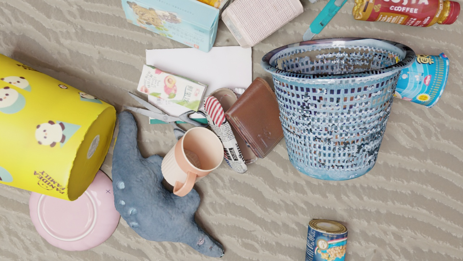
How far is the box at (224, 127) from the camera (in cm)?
62.1
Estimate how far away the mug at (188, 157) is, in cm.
60.5
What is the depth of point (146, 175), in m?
0.61
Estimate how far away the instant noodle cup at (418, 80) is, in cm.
60.4
